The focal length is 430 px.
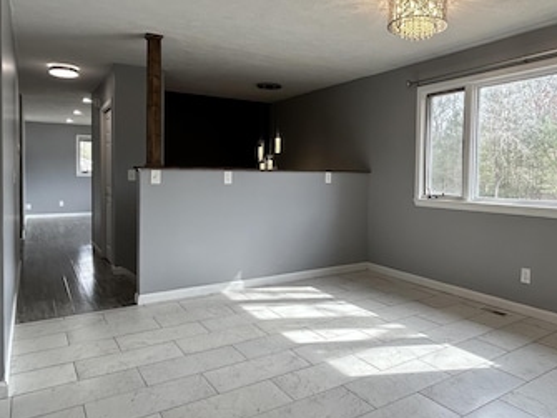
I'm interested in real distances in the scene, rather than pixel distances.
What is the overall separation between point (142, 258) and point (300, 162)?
3281 millimetres

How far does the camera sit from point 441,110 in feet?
14.0

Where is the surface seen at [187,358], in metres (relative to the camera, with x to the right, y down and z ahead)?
(-0.54, 0.94, 2.90)

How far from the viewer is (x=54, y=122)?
38.5 ft

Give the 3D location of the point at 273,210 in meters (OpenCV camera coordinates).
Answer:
(-0.01, 0.01, 4.71)

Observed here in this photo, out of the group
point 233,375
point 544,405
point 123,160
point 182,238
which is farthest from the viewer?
point 123,160

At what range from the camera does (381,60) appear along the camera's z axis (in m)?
4.53

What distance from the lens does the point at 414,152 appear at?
450 centimetres

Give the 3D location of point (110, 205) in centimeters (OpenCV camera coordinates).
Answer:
(-197, -6, 561)

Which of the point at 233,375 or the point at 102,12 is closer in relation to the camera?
the point at 233,375

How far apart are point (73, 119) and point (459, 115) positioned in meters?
9.47

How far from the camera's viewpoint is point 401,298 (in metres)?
4.03

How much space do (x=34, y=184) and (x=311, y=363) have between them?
11151 mm

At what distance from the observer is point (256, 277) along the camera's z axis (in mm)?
4661

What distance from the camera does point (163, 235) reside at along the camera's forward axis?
415 centimetres

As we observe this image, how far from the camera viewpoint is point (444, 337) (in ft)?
10.0

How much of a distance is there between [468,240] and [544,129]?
1.22 m

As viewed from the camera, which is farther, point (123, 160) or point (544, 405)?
point (123, 160)

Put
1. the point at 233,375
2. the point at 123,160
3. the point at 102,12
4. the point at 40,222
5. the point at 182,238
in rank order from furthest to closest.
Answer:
the point at 40,222, the point at 123,160, the point at 182,238, the point at 102,12, the point at 233,375

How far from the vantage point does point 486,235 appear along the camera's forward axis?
376 cm

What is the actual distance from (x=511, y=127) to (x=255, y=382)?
2.97 m

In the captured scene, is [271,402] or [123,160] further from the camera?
[123,160]

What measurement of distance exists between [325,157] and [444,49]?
2.47 metres
